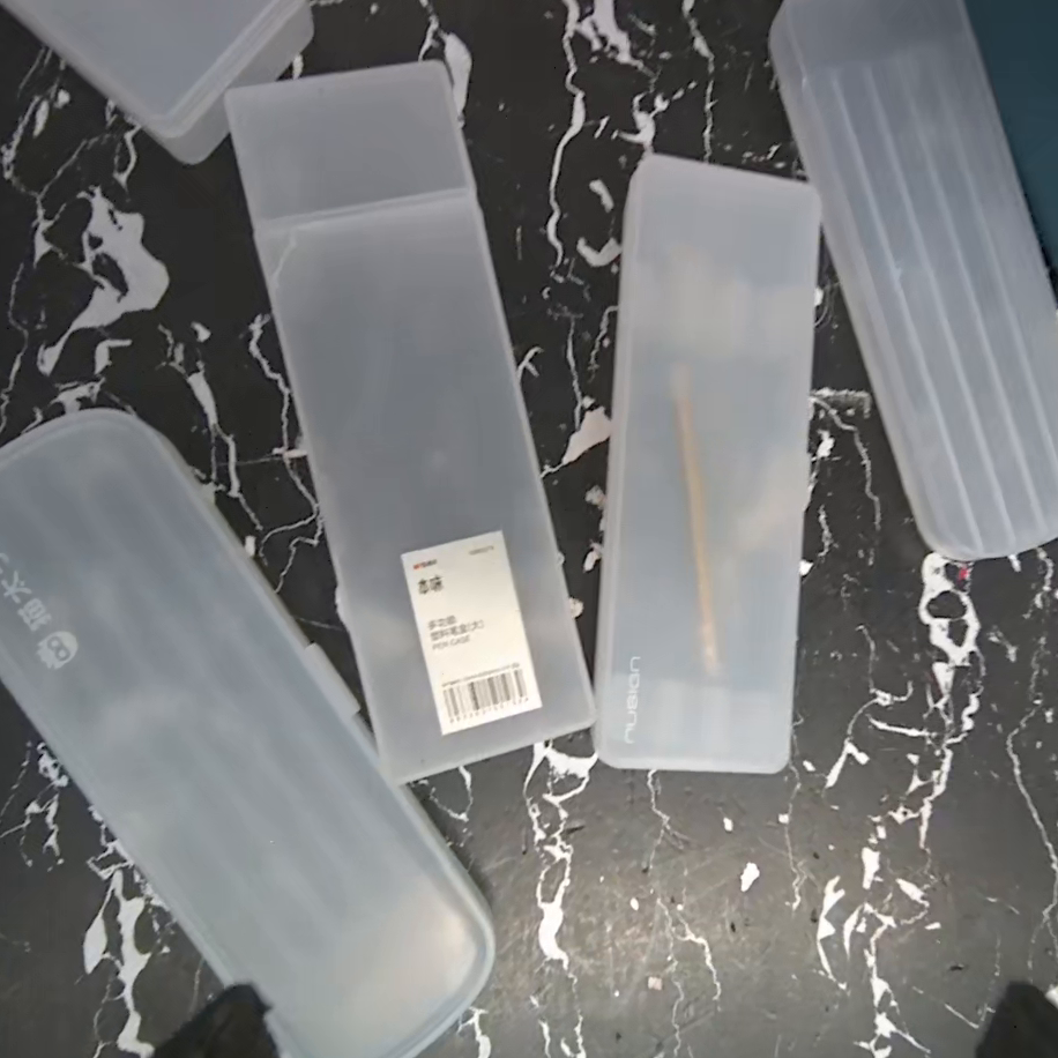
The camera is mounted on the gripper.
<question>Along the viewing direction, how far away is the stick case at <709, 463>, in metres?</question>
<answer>0.284 metres</answer>
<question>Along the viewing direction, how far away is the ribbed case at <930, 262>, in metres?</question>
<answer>0.296 metres</answer>
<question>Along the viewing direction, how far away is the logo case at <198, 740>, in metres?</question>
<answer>0.249 metres</answer>
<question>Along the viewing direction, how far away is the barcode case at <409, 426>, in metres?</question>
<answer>0.247 metres</answer>
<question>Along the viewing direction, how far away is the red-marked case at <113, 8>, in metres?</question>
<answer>0.235 metres</answer>
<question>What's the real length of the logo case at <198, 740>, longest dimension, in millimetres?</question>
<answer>217 millimetres</answer>
